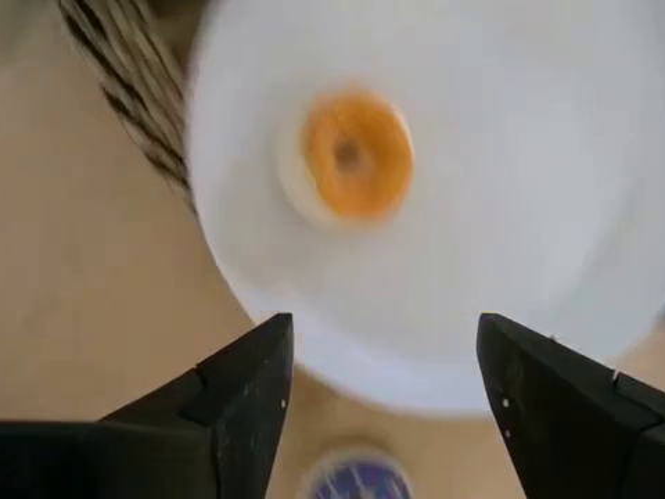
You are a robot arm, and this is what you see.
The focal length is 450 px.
The vertical component of the mini orange sugared donut's offset from the gripper axis, in the wrist image, is 26mm up.
Expressed in the hand's own frame, the displacement to the white plate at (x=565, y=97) is 83mm right, 53mm up and 93mm forward.
In the pointing direction, the distance still to close between the jaws and the mini orange sugared donut is 50mm.
Lining my fingers up with the mini orange sugared donut takes a sideways move of 4mm left.
